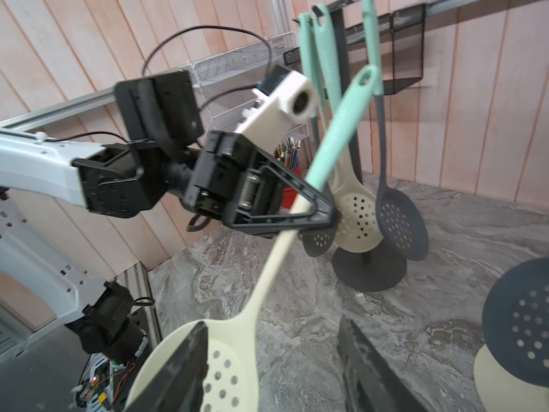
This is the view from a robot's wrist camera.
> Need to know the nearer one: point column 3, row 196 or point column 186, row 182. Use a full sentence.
Between point column 3, row 196 and point column 186, row 182, the lens is nearest to point column 186, row 182.
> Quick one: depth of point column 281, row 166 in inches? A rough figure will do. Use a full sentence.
Measured from the camera, point column 281, row 166 is 8 inches away.
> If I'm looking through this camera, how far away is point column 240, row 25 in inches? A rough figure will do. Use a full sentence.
Point column 240, row 25 lies at roughly 28 inches from the camera.
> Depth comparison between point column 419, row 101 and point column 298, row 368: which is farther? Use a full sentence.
Of point column 419, row 101 and point column 298, row 368, the more distant from the viewpoint is point column 419, row 101.
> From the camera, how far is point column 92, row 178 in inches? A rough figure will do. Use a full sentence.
Along the camera's viewing axis, point column 92, row 178 is 10 inches out.
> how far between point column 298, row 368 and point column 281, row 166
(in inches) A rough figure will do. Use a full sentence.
The distance separating point column 298, row 368 and point column 281, row 166 is roughly 12 inches.
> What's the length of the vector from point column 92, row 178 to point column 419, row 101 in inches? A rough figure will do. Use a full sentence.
The straight-line distance between point column 92, row 178 and point column 419, row 101 is 27 inches.
